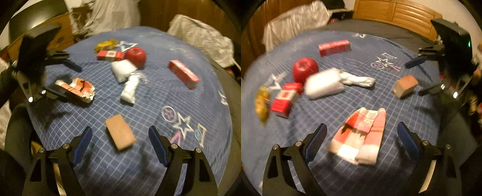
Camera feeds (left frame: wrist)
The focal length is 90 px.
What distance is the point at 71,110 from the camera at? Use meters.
0.186
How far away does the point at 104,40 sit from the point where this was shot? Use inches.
18.0
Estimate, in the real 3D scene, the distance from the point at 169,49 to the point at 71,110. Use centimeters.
59.3
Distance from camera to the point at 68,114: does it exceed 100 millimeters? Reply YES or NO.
YES
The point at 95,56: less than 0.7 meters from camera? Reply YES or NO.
YES
